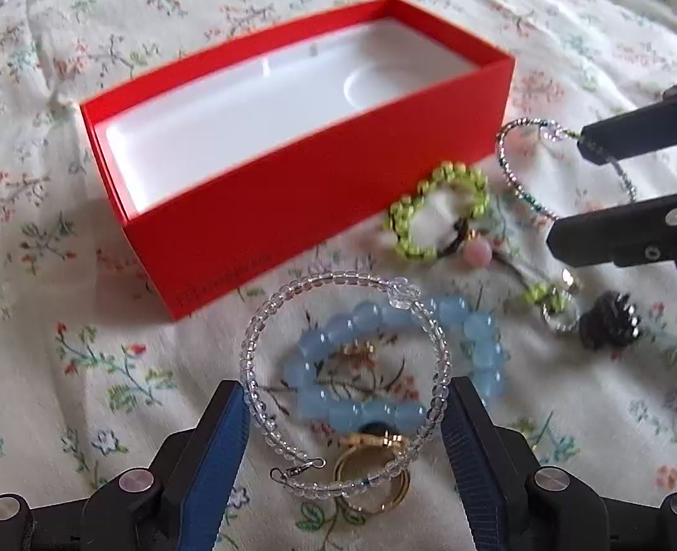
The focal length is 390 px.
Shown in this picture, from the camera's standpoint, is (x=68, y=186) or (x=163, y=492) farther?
(x=68, y=186)

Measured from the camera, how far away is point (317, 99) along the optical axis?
0.20 m

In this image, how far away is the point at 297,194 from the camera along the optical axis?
0.17 metres

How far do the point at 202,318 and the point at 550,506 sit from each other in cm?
14.5

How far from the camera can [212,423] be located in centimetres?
9.4

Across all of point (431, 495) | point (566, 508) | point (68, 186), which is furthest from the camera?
point (68, 186)

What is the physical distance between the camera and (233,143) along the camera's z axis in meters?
0.18

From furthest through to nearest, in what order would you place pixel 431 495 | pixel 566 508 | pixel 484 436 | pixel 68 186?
pixel 68 186 → pixel 431 495 → pixel 484 436 → pixel 566 508

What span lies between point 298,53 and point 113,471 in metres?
0.21

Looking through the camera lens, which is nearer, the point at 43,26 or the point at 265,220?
the point at 265,220

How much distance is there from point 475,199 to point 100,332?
17.2 centimetres

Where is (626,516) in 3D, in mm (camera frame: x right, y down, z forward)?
(52, 44, 64)

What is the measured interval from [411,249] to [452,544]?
11.2 cm

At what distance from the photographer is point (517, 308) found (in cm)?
17.3

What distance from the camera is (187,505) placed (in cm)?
7.1

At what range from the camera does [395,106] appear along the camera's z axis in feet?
0.54

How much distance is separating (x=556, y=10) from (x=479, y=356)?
336 millimetres

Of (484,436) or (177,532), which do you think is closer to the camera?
(177,532)

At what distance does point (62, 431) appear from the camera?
14.2 cm

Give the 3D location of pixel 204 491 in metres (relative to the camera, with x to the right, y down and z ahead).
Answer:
(-0.026, 0.041, 0.079)

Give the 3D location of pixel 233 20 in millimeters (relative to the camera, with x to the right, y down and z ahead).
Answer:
(-81, -192, 308)

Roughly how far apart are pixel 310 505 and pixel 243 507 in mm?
22

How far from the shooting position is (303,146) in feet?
0.51
